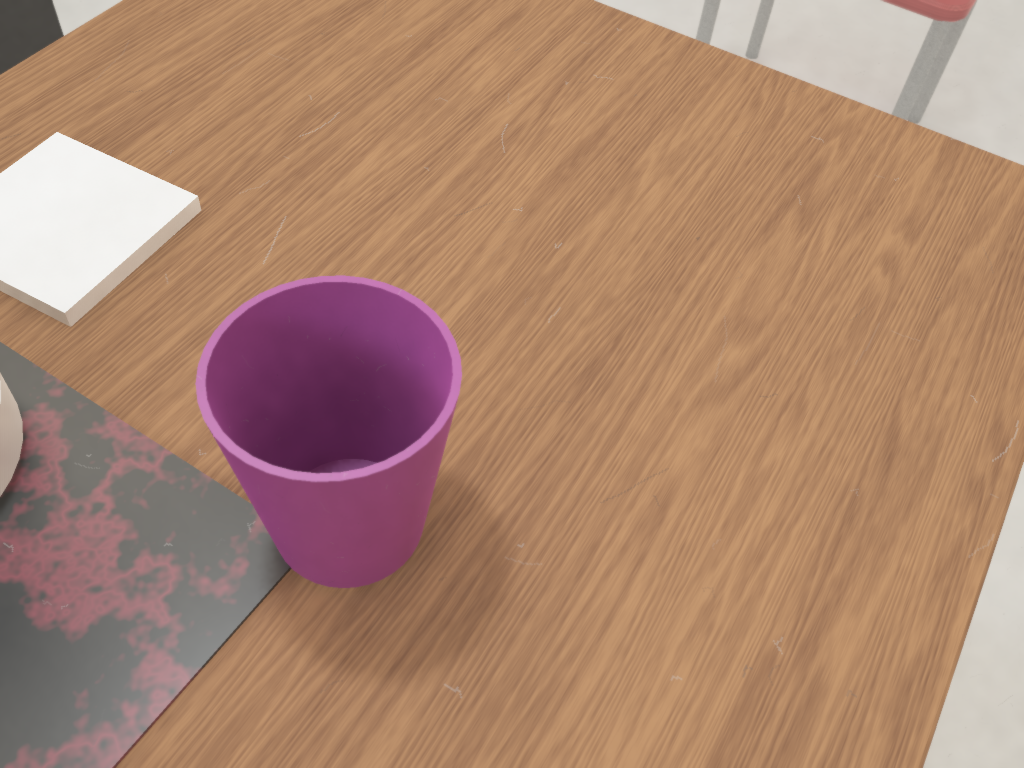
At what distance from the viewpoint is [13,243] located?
1.559 feet

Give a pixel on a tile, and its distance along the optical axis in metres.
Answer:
(80, 225), 0.485 metres

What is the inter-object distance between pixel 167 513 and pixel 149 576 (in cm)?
2.8

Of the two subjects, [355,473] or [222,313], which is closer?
[355,473]

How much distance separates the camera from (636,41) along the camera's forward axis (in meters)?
0.629

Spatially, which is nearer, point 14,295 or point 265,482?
point 265,482

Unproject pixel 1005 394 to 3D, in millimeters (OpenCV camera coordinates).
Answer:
(233, 5, 471)

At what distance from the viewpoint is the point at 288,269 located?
1.607 ft

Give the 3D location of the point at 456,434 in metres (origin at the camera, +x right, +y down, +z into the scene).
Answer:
(-0.024, 0.022, 0.437)

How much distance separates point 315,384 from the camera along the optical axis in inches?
15.11

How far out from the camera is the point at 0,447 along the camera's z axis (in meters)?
0.390

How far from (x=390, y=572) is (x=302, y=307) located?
109mm

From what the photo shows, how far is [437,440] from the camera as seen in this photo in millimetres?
322

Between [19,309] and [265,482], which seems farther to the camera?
[19,309]

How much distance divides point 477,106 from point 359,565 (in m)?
0.312

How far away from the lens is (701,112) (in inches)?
23.19

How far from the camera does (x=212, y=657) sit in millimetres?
368

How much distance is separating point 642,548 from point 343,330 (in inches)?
5.89
